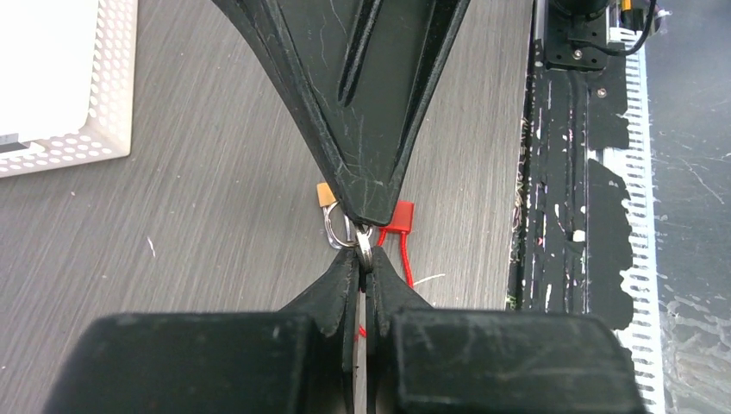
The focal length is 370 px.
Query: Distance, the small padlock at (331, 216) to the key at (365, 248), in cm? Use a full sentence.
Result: Taking depth into account, the small padlock at (331, 216) and the key at (365, 248) are 27.9 centimetres apart.
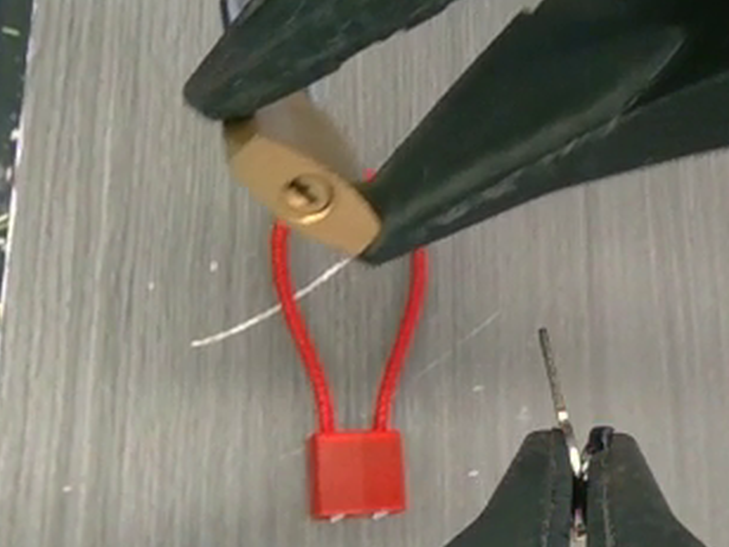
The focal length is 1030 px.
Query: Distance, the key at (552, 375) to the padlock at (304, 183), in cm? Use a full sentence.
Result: Taking depth into account, the key at (552, 375) and the padlock at (304, 183) are 26.6 centimetres apart.
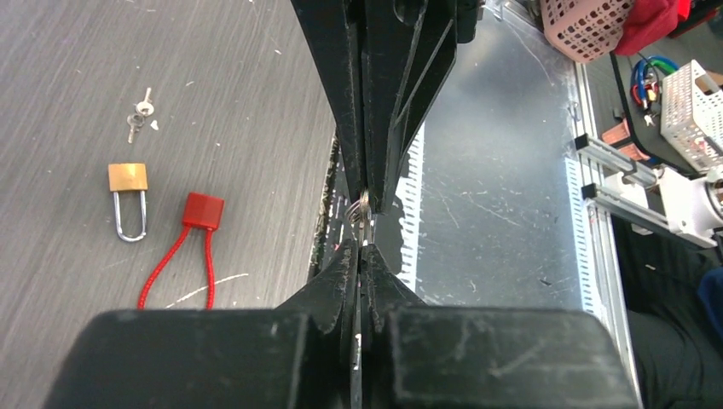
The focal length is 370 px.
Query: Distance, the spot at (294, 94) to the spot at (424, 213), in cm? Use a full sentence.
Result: Taking depth into account, the spot at (294, 94) and the spot at (424, 213) are 23.0 centimetres apart.
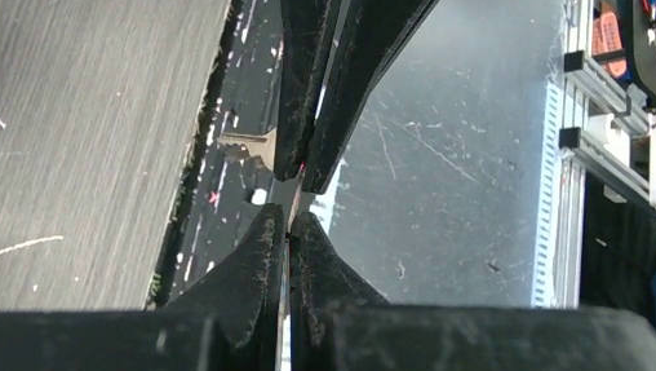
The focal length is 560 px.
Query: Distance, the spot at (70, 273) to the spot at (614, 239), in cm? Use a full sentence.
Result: Taking depth into account, the spot at (70, 273) and the spot at (614, 239) are 99.8 centimetres apart.
